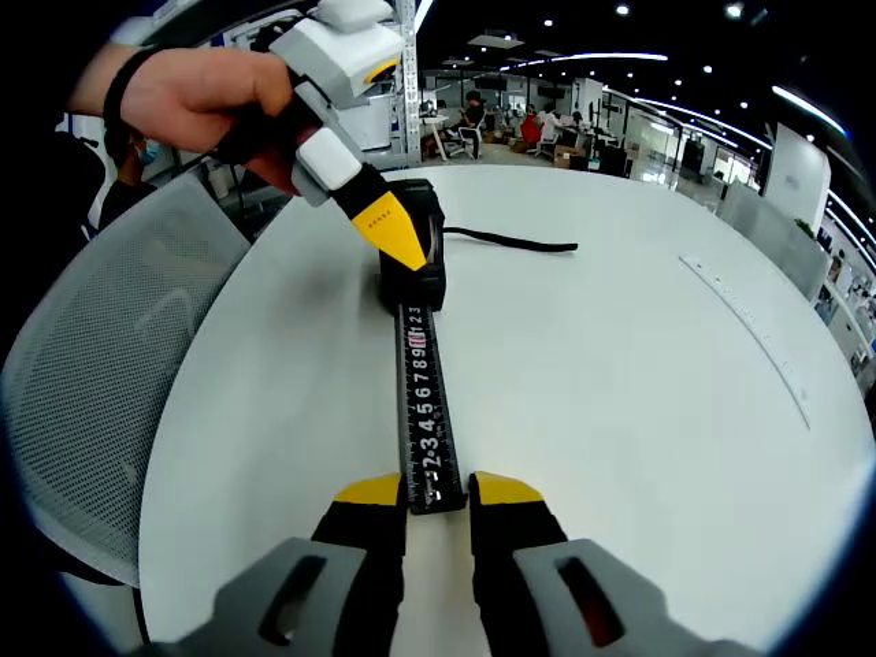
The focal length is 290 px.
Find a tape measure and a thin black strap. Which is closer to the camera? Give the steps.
Tape measure: pixel (430, 464), depth ≈ 11.7 cm
Thin black strap: pixel (515, 242), depth ≈ 28.0 cm
Compare the depths: 11.7 < 28.0
Closer to the camera: tape measure
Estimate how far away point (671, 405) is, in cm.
14.4
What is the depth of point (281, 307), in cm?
22.6
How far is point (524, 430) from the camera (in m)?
0.144
